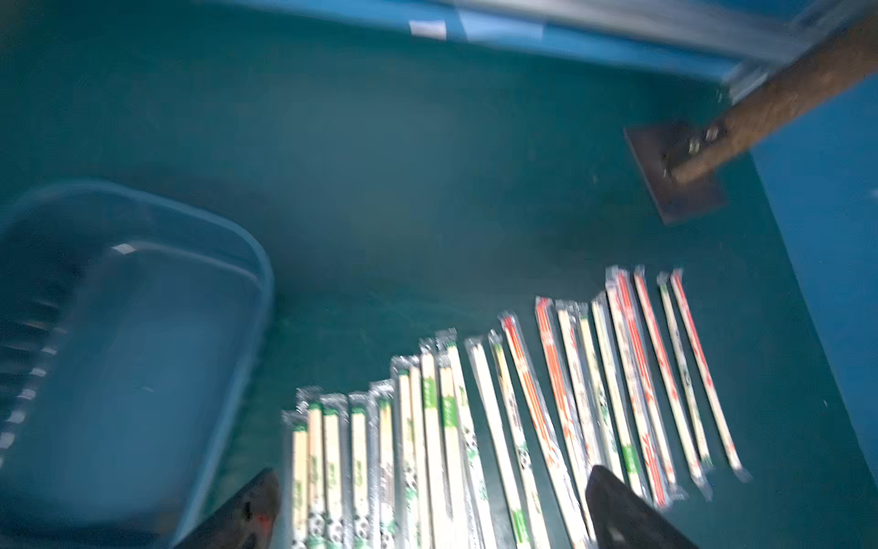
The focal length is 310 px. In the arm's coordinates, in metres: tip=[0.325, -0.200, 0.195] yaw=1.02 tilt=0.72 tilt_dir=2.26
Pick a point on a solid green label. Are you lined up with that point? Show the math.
Solid green label: at (519, 527)
Spot straight below the gripper: (377, 388)
Offset right in the picture: about 0.134 m
Offset up in the picture: about -0.118 m
Picture right, in the arm's axes = (cos(yaw), sin(yaw)) = (cos(1.02), sin(1.02)) = (0.523, 0.852)
Picture up, in the arm's axes = (-sin(yaw), cos(yaw)) = (-0.852, 0.523)
Move = offset right * picture right + offset up * picture up = 0.134 * (0.523, 0.852) + (-0.118) * (-0.852, 0.523) = (0.171, 0.052) m
Goal = tip + move = (0.325, -0.200) + (0.171, 0.052) = (0.496, -0.148) m
Distance to move = sqrt(0.171^2 + 0.052^2) = 0.179 m
Lined up (within 0.02 m)? 0.179 >= 0.02, so no
